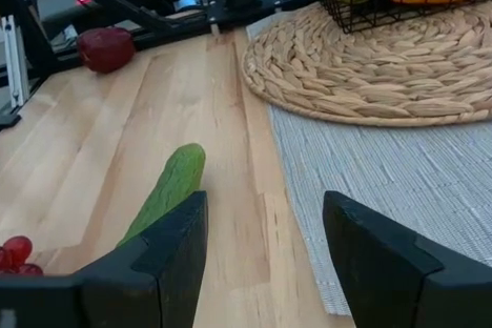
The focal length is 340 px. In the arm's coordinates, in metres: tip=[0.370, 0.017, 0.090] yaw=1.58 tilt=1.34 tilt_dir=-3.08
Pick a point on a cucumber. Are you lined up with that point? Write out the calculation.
Cucumber: pixel (179, 183)
Going straight down, the gripper lands: below the picture
Offset right in the picture ≈ -0.068 m
Offset up in the picture ≈ 0.103 m
Picture right, in the arm's axes = (cos(yaw), sin(yaw)) = (cos(1.58), sin(1.58)) = (-0.009, 1.000)
Picture up, in the arm's axes = (-sin(yaw), cos(yaw)) = (-1.000, -0.009)
Move = offset right * picture right + offset up * picture up = -0.068 * (-0.009, 1.000) + 0.103 * (-1.000, -0.009) = (-0.102, -0.069) m
New position = tip + move = (0.370, 0.017) + (-0.102, -0.069) = (0.268, -0.052) m
Length of the move = sqrt((-0.102)^2 + (-0.069)^2) = 0.123 m
Lined up (within 0.02 m)? 0.123 >= 0.02, so no
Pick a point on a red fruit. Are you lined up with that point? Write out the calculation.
Red fruit: pixel (17, 246)
Going straight down, the gripper lands: below the picture
Offset right in the picture ≈ -0.177 m
Offset up in the picture ≈ 0.069 m
Picture right, in the arm's axes = (cos(yaw), sin(yaw)) = (cos(1.58), sin(1.58)) = (-0.009, 1.000)
Picture up, in the arm's axes = (-sin(yaw), cos(yaw)) = (-1.000, -0.009)
Move = offset right * picture right + offset up * picture up = -0.177 * (-0.009, 1.000) + 0.069 * (-1.000, -0.009) = (-0.067, -0.178) m
New position = tip + move = (0.370, 0.017) + (-0.067, -0.178) = (0.303, -0.161) m
Length of the move = sqrt((-0.067)^2 + (-0.178)^2) = 0.190 m
Lined up (within 0.02 m)? 0.190 >= 0.02, so no
